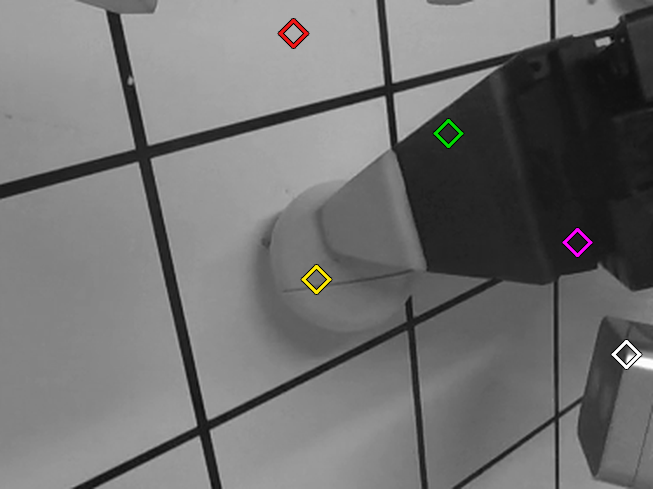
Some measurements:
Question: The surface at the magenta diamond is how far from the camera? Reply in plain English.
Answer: The range from the camera to the surface at the magenta diamond is 0.18 meters.

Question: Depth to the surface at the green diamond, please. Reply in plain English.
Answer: In camera coordinates, the surface at the green diamond has a depth of 0.19 meters.

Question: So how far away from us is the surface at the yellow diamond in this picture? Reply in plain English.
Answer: The surface at the yellow diamond appears at a camera distance of 0.23 meters.

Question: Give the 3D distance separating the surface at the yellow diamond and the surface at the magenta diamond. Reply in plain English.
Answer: Straight-line distance, the surface at the yellow diamond to the surface at the magenta diamond: 0.09 meters.

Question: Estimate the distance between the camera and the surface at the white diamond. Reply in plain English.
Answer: The estimated depth of the surface at the white diamond from the camera is 0.19 meters.

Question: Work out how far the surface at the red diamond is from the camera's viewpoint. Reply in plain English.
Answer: Looking through the camera, the surface at the red diamond is about 0.23 meters away.

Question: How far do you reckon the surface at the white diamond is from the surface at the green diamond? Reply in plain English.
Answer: The straight-line distance between the surface at the white diamond and the surface at the green diamond is 0.08 meters.

